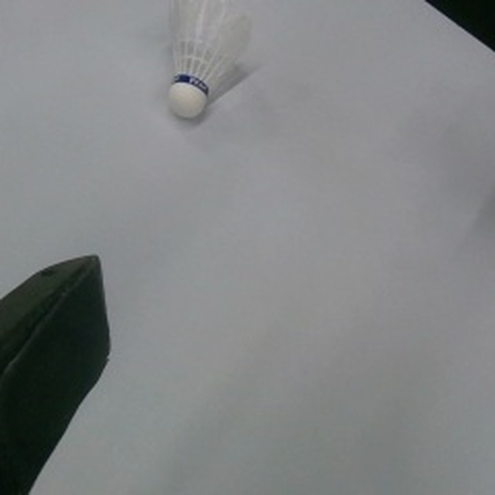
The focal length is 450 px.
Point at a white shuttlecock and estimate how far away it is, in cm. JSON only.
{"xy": [209, 25], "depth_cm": 30.4}
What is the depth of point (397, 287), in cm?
29.9
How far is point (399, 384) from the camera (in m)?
0.268
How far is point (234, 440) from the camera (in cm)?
23.1
